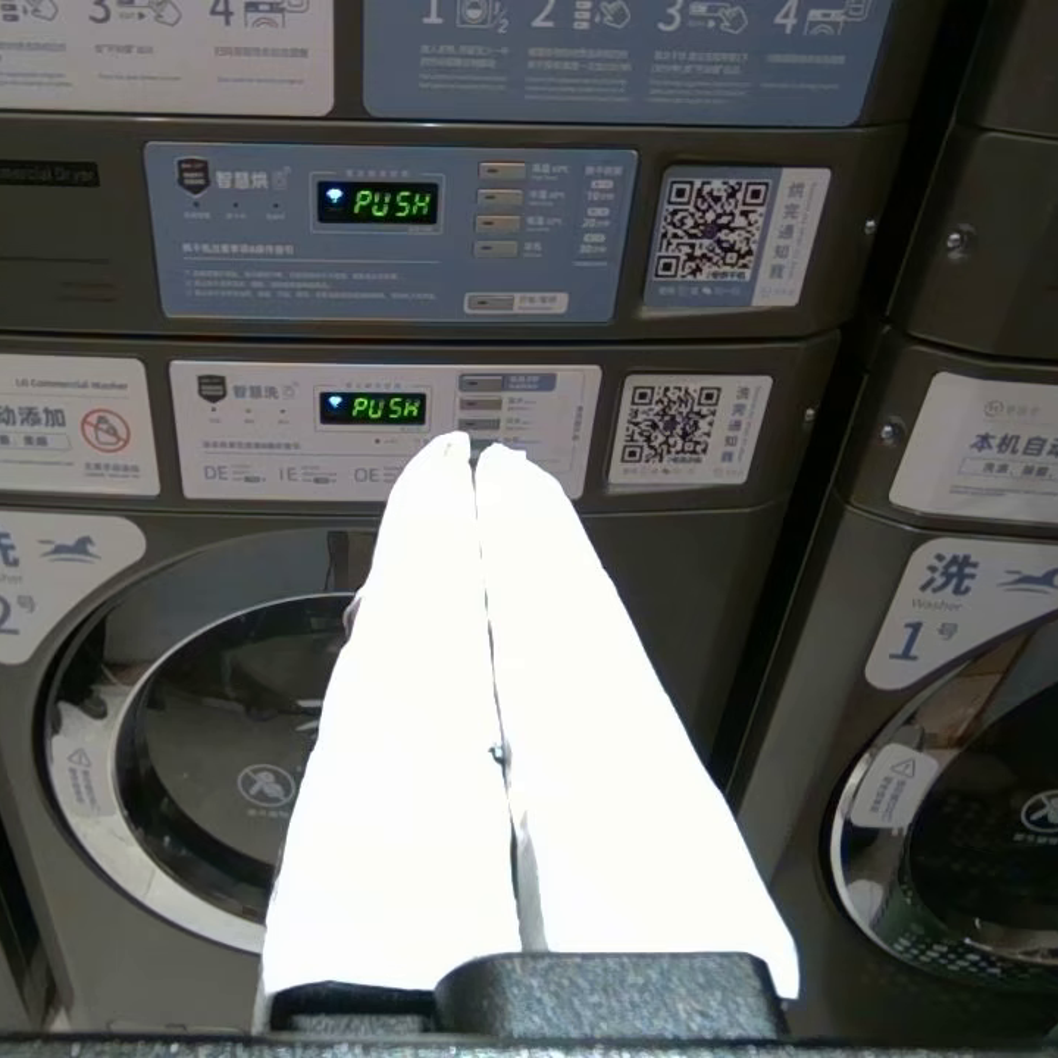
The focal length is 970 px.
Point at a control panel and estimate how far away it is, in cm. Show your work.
Pixel: (385, 406)
Edge pixels: (177, 430), (590, 435)
Size in pixels = sqrt((590 - 177)^2 + (435 - 430)^2) = 413 px
Actual size ≈ 27.9 cm
Depth = focal length * actual size / size in pixels = 970 * 27.9 / 413 = 65.5 cm
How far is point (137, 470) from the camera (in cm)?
66.7
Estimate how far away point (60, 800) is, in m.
0.878
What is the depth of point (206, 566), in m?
0.723
